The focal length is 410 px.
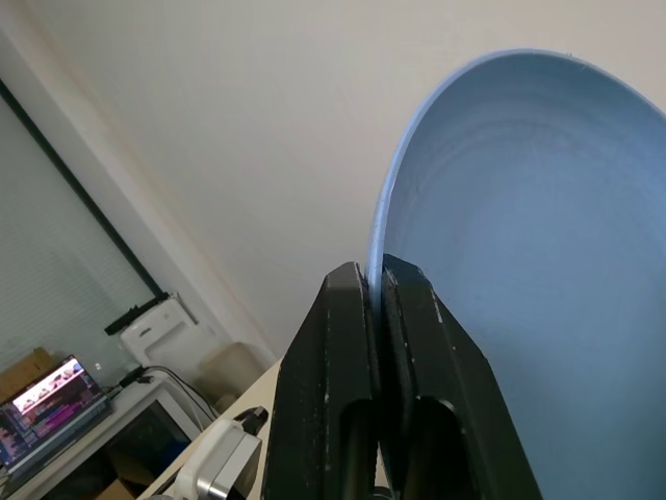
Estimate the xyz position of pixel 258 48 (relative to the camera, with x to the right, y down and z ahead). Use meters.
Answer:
(-0.140, -0.406, 0.824)

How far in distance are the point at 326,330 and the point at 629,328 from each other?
0.142 metres

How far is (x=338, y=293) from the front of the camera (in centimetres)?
7.6

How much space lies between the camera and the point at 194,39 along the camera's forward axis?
2.951 ft

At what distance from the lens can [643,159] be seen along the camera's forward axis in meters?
0.162

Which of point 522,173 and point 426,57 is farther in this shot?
point 426,57

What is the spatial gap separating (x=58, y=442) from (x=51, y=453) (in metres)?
0.043

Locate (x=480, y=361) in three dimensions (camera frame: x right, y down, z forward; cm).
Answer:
(2.5, 1.8, 6.6)

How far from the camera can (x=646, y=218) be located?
16.4cm

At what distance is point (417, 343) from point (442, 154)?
8.1cm

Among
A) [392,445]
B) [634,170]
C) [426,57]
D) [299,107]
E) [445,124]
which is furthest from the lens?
[299,107]

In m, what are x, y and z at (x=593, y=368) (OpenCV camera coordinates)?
(0.093, 0.042, 0.143)

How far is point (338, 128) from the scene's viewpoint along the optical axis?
824mm

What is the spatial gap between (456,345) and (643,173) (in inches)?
5.94

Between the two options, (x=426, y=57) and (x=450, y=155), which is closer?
(x=450, y=155)

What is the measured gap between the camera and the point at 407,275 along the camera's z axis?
0.263 ft

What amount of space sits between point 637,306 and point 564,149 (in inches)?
2.63

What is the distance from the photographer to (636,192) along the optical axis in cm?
16.5

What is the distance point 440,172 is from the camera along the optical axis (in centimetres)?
13.0

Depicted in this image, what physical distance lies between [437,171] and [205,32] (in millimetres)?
913

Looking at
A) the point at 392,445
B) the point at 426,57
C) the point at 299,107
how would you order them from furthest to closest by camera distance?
the point at 299,107 > the point at 426,57 > the point at 392,445

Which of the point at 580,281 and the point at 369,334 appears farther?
the point at 580,281

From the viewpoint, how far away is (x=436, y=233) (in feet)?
0.417
